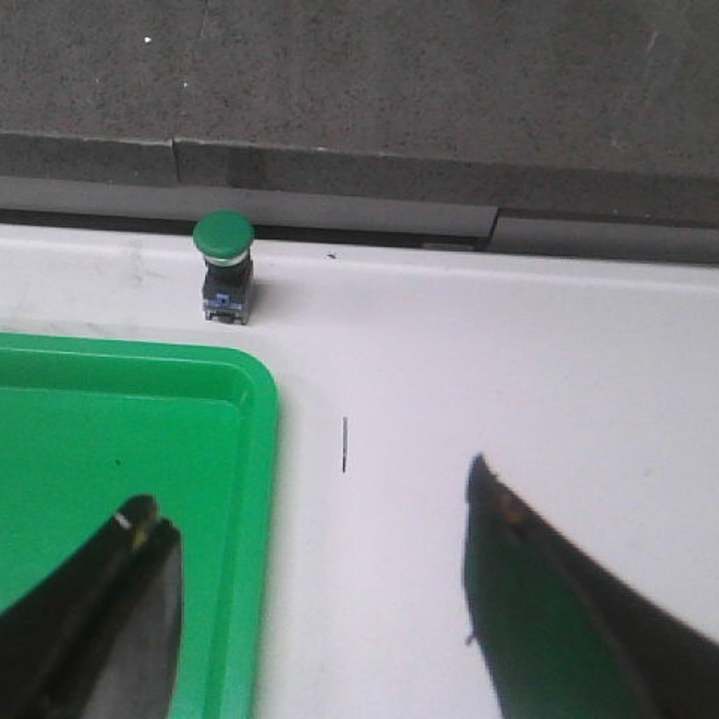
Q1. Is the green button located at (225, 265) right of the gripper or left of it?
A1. Left

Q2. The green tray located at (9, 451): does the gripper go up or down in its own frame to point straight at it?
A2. Down

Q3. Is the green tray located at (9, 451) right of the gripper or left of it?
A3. Left

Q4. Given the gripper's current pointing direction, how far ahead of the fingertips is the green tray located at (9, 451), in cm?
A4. 29.7 cm

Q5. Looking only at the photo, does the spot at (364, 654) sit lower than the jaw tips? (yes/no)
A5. Yes

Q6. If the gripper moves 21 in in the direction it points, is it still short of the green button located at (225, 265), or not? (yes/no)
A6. No

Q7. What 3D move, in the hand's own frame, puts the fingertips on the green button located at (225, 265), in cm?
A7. 5.4 cm left, then 4.7 cm down, then 35.4 cm forward

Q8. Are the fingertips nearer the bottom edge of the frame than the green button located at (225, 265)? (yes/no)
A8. Yes

